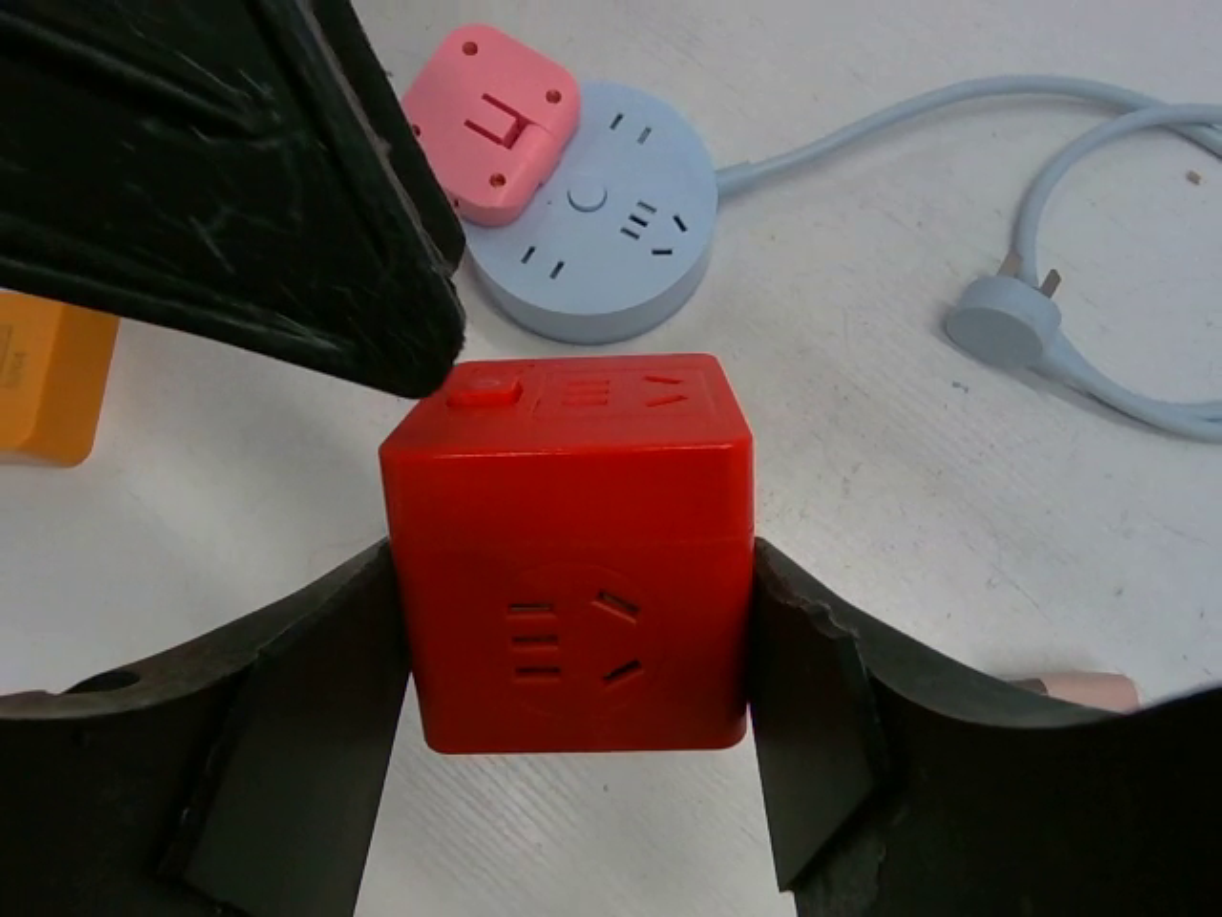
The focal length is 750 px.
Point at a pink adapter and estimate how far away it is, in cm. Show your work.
Pixel: (489, 106)
Edge pixels: (416, 78), (553, 169)
Apparent size = √((553 - 416)² + (169 - 78)²) = 164 px
Actual size ≈ 5.9 cm
Depth = focal length × actual size / apparent size = 750 × 5.9 / 164 = 27.0 cm
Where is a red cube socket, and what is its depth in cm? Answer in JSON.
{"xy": [569, 495], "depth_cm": 11.4}
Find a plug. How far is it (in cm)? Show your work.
Pixel: (1003, 323)
Edge pixels: (967, 288), (1056, 336)
Apparent size = √((1056 - 967)² + (336 - 288)²) = 101 px
Actual size ≈ 3.6 cm
Depth = focal length × actual size / apparent size = 750 × 3.6 / 101 = 26.7 cm
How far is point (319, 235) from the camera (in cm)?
8.6
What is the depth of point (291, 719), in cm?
8.8
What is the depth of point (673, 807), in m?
0.269
